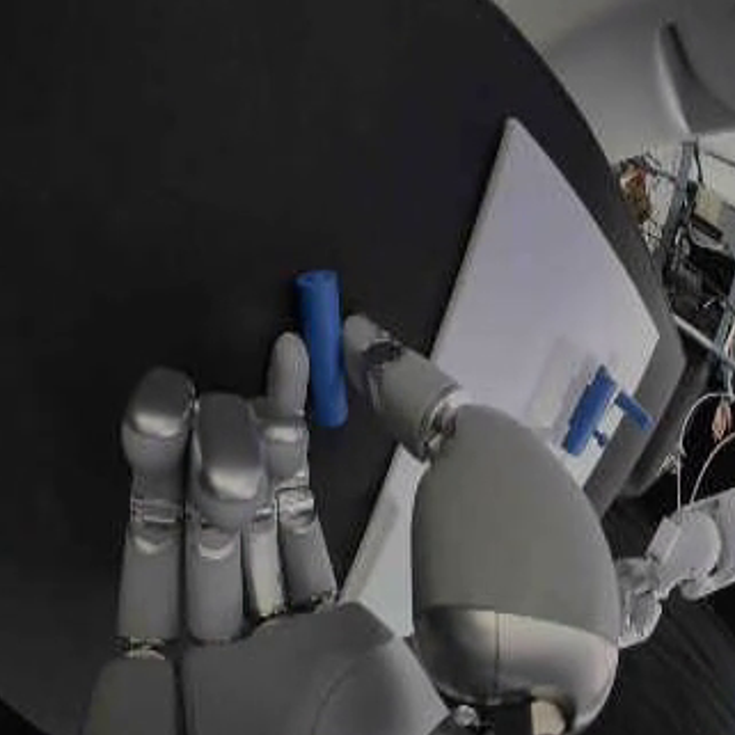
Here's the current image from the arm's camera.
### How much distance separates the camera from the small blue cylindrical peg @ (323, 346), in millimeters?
I'd estimate 117 mm.

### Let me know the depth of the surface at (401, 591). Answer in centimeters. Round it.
It's about 24 cm away.

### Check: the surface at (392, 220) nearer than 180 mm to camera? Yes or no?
Yes.

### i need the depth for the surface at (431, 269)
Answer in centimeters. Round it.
It's about 14 cm away.

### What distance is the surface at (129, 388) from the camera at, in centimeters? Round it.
Estimated at 10 cm.

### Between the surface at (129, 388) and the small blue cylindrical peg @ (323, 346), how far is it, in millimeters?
Straight line: 78 mm.

